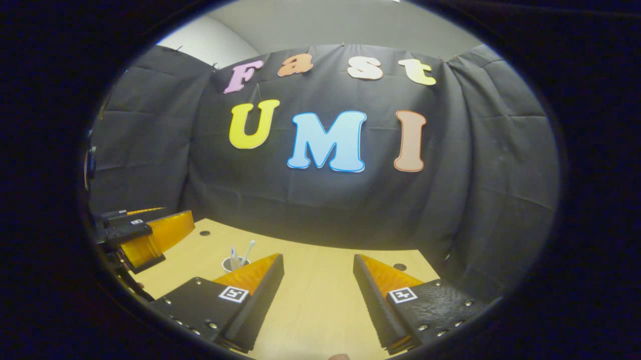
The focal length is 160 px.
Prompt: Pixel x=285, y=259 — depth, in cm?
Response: 51.7 centimeters

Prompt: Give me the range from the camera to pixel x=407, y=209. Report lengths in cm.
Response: 62.7 centimeters

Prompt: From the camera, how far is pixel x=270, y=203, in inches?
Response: 30.1 inches

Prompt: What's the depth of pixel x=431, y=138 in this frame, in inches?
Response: 22.9 inches

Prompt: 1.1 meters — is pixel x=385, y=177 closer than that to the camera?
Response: yes

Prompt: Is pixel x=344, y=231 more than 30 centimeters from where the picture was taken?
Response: yes

